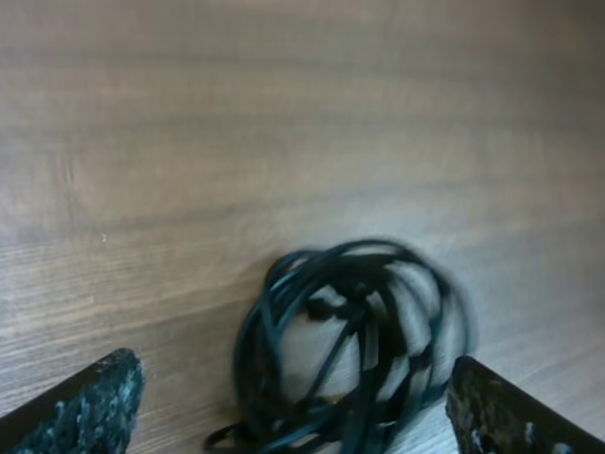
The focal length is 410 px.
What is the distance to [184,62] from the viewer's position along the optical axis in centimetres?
26.4

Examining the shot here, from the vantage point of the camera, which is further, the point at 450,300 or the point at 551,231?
the point at 551,231

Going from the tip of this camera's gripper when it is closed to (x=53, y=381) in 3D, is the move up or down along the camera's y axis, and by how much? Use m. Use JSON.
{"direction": "down", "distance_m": 0.042}

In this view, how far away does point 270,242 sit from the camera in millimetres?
265

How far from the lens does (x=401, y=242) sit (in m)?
0.32

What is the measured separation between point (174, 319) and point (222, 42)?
0.612 ft

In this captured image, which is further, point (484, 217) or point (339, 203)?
point (484, 217)

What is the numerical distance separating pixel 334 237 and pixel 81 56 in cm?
19.3

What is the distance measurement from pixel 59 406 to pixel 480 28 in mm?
487

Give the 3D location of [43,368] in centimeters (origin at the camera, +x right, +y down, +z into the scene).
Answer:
(-12.6, 6.9, 19.6)

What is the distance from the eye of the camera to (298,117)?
296 mm

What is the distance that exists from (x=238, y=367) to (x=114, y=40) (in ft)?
0.69

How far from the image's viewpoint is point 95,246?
0.715ft

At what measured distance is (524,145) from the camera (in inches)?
16.49

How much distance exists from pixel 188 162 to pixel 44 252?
9.3 centimetres

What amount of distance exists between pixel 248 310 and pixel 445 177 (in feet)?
0.69

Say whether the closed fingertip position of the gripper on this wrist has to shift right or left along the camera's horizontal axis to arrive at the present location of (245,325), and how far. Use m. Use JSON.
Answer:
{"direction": "left", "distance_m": 0.033}

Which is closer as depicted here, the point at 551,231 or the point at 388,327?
the point at 388,327

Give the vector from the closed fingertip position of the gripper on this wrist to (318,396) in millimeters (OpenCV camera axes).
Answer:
(12, 74, 163)

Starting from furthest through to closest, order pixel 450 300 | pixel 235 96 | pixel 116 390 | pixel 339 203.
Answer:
1. pixel 450 300
2. pixel 339 203
3. pixel 235 96
4. pixel 116 390

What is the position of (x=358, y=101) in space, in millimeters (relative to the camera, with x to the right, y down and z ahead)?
(45, -100, 326)

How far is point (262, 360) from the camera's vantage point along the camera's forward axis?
0.782ft

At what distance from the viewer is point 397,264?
30.9cm

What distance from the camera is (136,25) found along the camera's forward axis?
0.25 meters

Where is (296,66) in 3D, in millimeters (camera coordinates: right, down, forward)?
(-4, -120, 305)

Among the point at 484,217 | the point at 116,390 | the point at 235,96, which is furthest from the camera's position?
the point at 484,217

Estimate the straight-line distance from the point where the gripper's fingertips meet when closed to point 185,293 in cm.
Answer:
15.4
